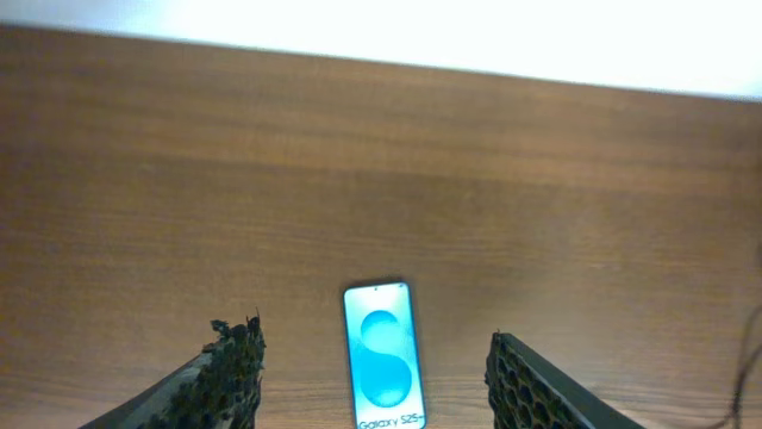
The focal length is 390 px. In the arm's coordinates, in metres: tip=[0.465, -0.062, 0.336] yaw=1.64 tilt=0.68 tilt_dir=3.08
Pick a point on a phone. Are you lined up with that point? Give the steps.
Phone: pixel (382, 343)
Spot straight below the gripper: (346, 310)
Gap right in the picture ≈ 0.041 m
Gap up in the picture ≈ -0.035 m
Picture right, in the arm's axes = (cos(yaw), sin(yaw)) = (cos(1.64), sin(1.64)) = (-0.069, 0.998)
Picture up, in the arm's axes = (-sin(yaw), cos(yaw)) = (-0.998, -0.069)
Move = gap right * picture right + gap up * picture up = 0.041 * (-0.069, 0.998) + (-0.035) * (-0.998, -0.069) = (0.032, 0.043) m
New position = tip + move = (0.465, -0.062) + (0.032, 0.043) = (0.497, -0.019) m
Distance to move = sqrt(0.032^2 + 0.043^2) = 0.054 m
Lined up (within 0.02 m)? 0.054 >= 0.02, so no
